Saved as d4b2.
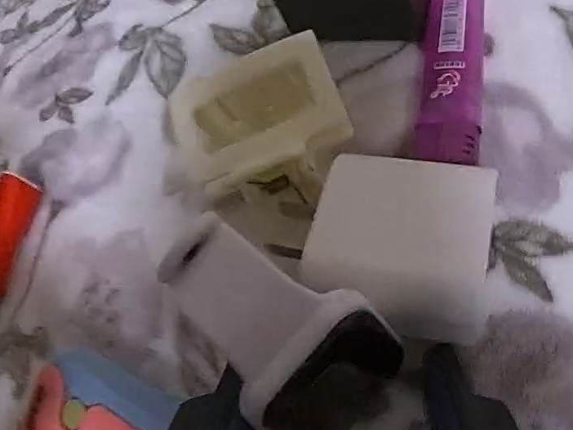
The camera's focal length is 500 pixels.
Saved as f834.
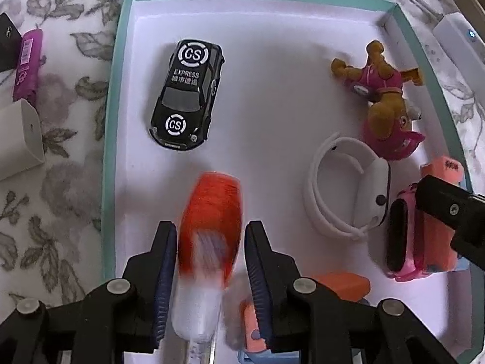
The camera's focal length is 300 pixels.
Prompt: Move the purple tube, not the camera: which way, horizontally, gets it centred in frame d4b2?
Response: Left.

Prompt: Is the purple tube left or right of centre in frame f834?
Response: Left.

